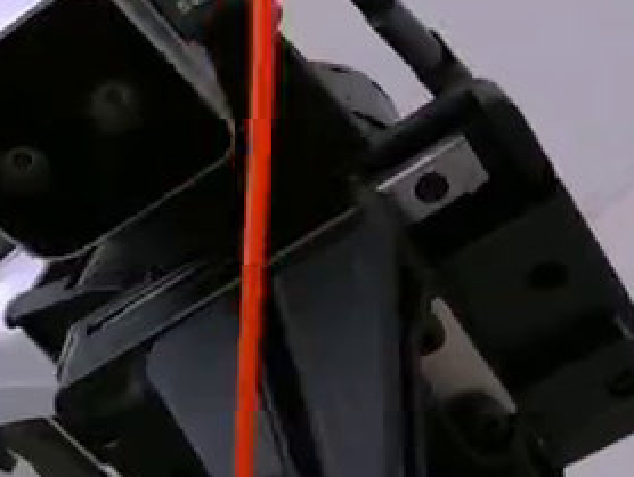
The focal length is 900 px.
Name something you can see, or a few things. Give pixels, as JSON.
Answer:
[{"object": "strap", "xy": [256, 55]}]

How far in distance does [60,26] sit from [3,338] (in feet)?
0.694

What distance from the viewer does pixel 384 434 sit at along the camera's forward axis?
0.124 metres

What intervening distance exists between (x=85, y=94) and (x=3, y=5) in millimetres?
17

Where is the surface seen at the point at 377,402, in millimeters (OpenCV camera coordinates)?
(8, 23, 127)

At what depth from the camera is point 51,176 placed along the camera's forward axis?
0.138 metres

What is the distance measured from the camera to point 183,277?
17.0 cm

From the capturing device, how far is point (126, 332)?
0.545ft

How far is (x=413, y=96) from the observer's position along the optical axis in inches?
33.79

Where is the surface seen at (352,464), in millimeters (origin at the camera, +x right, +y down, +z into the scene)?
(5, 31, 123)

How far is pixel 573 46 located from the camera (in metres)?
0.836

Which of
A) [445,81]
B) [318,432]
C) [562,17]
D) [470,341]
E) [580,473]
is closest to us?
[318,432]

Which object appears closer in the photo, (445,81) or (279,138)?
(279,138)

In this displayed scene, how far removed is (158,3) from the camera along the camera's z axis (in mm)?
133

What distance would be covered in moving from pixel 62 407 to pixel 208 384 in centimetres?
3.5

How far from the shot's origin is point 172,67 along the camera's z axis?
0.432ft
